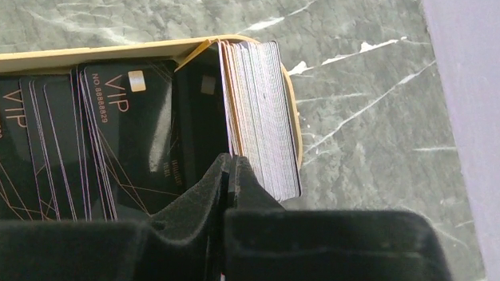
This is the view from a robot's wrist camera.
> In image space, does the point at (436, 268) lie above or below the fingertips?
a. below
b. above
a. below
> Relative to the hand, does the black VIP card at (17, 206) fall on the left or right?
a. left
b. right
a. left
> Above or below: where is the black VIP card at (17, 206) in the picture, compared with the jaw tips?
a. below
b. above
a. below
